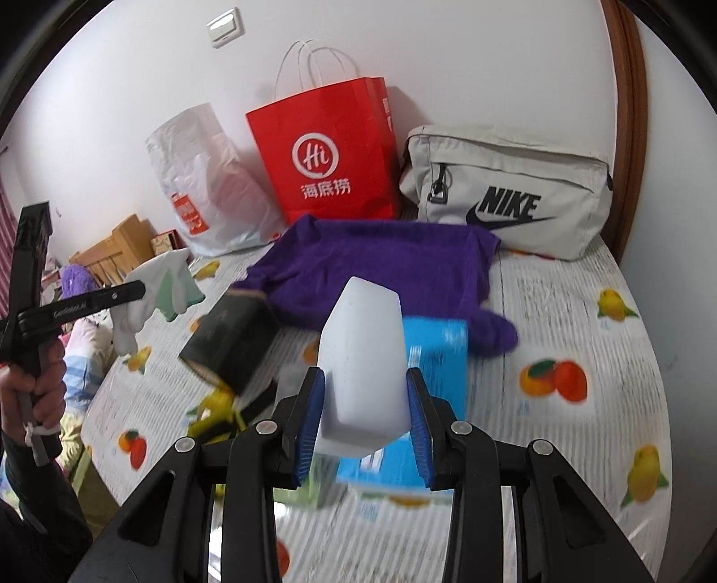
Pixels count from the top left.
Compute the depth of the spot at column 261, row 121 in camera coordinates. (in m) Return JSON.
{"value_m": 0.381}

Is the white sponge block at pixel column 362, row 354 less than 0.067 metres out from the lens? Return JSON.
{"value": false}

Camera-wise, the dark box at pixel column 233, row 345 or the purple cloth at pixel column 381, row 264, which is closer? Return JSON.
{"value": "dark box"}

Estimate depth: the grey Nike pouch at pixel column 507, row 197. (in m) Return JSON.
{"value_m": 0.334}

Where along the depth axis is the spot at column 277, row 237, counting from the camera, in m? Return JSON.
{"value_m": 0.543}

